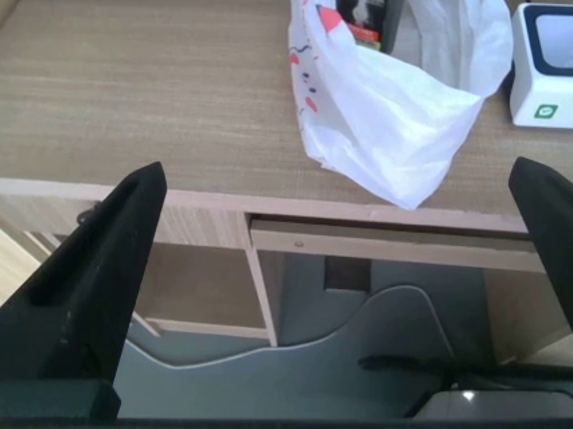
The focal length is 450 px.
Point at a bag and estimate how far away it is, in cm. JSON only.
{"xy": [389, 112], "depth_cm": 29.8}
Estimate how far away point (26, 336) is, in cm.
7.2
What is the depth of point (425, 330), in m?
0.957
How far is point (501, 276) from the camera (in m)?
0.930
